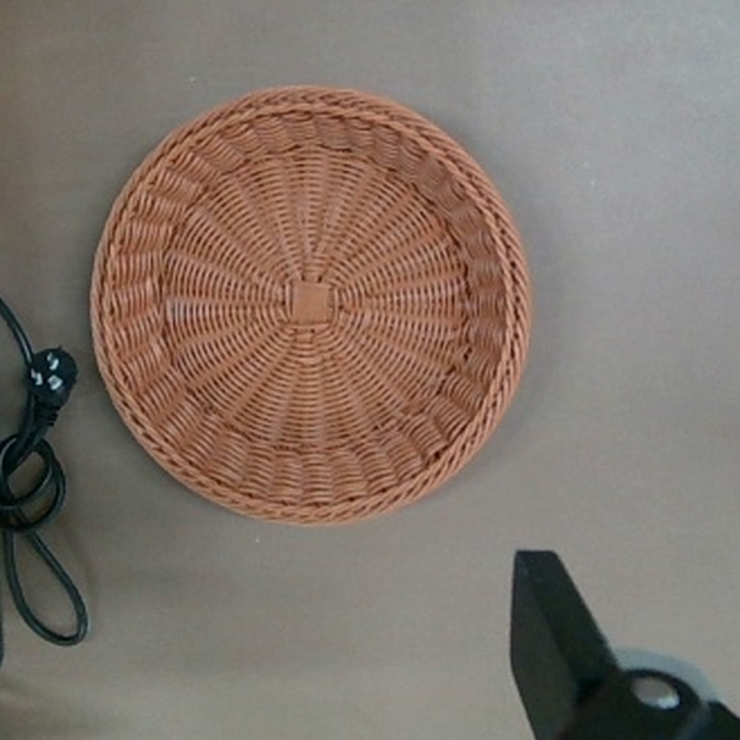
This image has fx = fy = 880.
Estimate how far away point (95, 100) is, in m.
0.623
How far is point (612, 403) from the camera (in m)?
0.632
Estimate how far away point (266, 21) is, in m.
0.611
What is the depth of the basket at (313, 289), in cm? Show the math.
Real span ~ 29.2 cm
Edge pixels: (91, 305), (529, 305)
Span in pixels = 529 - 91 = 438 px
Depth = focal length * real span / span in pixels = 880 * 29.2 / 438 = 58.7 cm
